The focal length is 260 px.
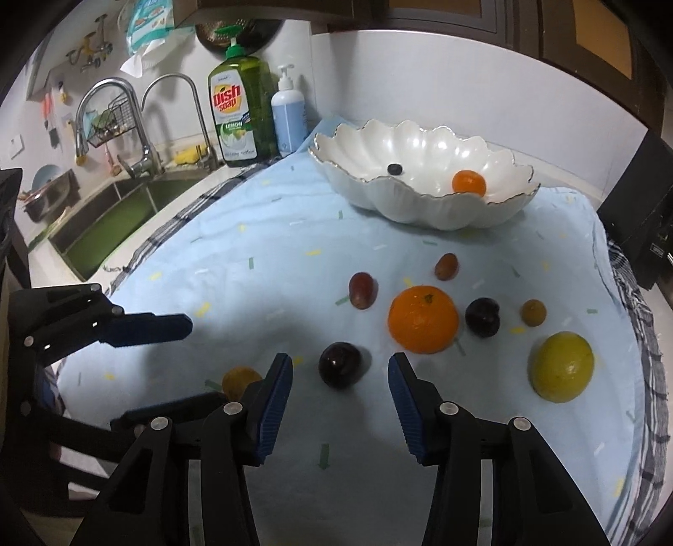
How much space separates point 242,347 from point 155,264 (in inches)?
6.85

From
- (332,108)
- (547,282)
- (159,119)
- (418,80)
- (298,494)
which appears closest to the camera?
(298,494)

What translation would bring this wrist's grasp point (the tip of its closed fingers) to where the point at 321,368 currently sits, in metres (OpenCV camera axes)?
(-0.012, 0.011, 0.020)

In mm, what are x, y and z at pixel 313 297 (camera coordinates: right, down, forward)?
(-21, 7, 204)

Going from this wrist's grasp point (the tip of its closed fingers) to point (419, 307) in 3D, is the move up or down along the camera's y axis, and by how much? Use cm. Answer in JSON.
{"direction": "up", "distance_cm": 2.5}

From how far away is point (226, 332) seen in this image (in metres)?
0.183

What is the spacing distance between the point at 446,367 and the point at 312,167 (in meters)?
0.357

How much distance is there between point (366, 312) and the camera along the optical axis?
0.191m

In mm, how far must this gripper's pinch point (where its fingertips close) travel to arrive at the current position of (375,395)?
40

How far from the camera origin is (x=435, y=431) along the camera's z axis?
0.069 metres

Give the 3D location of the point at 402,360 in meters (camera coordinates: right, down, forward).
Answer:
(0.027, 0.032, 0.109)

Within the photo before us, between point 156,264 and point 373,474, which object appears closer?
point 373,474

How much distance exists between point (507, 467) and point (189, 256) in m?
0.304

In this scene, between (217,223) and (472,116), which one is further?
(472,116)

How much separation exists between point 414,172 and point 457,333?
0.271 m

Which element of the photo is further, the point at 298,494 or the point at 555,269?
the point at 555,269

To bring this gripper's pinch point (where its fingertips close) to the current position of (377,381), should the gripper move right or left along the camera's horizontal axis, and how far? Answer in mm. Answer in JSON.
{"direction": "right", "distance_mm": 22}

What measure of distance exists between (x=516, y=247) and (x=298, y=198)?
265mm

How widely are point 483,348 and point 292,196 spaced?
0.273m

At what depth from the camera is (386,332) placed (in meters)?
0.178

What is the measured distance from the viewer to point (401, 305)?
161 mm

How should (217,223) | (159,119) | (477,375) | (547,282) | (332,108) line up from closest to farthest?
1. (477,375)
2. (547,282)
3. (217,223)
4. (332,108)
5. (159,119)

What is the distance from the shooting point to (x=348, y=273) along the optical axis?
0.220 meters

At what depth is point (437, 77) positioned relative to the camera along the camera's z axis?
297 millimetres

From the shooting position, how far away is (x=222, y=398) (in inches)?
4.24

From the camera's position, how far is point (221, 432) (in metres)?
0.063

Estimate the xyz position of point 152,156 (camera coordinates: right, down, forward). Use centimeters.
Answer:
(-53.4, -37.9, 52.2)
